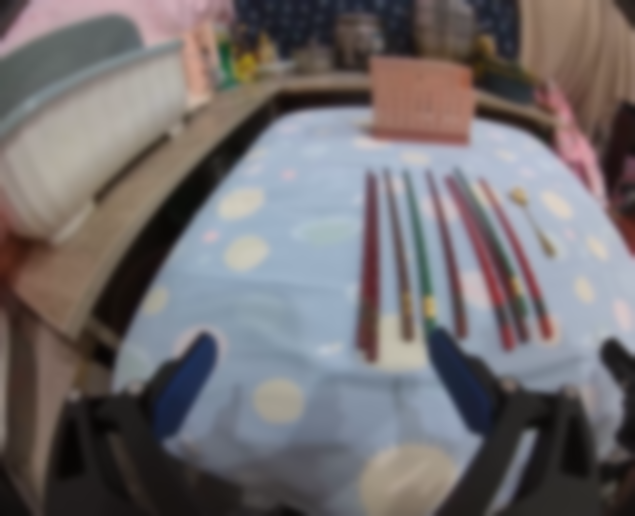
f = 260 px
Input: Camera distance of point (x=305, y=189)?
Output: Approximately 31.4 centimetres
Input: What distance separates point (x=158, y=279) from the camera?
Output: Approximately 24.0 centimetres
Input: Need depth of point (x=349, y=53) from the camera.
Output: Approximately 77.0 centimetres
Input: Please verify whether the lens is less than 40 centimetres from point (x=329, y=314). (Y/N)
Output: Y
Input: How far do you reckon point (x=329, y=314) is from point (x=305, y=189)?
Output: Approximately 17.5 centimetres
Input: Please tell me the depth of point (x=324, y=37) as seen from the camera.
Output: Approximately 93.1 centimetres
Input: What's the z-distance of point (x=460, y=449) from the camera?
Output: Approximately 11.3 centimetres
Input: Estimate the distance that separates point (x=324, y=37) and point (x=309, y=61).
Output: Approximately 38.7 centimetres
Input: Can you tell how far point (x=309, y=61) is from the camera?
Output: Approximately 76.9 centimetres
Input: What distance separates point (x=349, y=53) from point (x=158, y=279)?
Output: Approximately 102.3 centimetres
